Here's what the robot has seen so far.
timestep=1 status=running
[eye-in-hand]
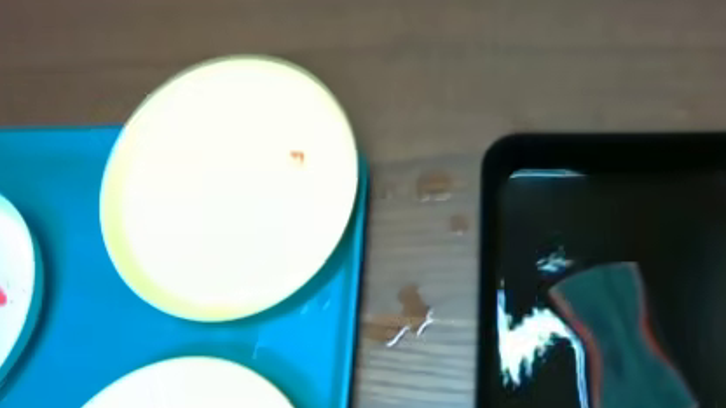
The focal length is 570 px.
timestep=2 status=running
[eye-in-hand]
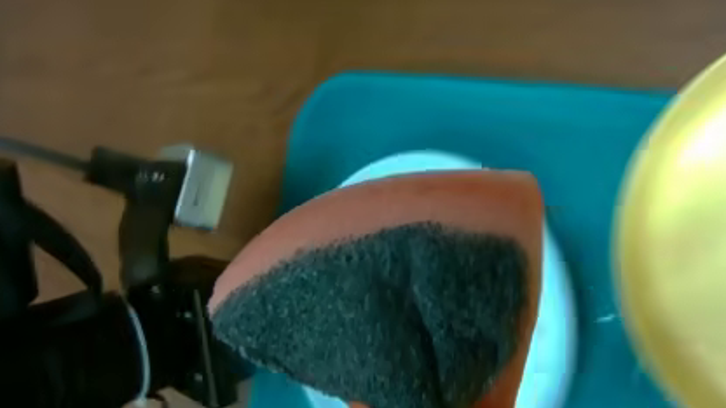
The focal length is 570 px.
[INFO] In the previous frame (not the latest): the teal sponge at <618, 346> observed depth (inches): 11.5
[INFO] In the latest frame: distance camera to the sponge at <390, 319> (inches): 3.4
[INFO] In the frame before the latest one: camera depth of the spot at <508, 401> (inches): 12.6
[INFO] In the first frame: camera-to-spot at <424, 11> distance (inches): 17.9
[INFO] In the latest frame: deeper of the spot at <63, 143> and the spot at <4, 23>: spot at <4, 23>
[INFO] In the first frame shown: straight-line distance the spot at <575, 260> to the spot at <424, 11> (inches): 9.2
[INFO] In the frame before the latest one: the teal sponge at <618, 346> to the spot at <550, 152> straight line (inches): 5.0
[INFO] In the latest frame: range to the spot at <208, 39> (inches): 18.8
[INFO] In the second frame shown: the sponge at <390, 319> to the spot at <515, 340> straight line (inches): 0.9
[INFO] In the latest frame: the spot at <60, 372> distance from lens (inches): 9.8
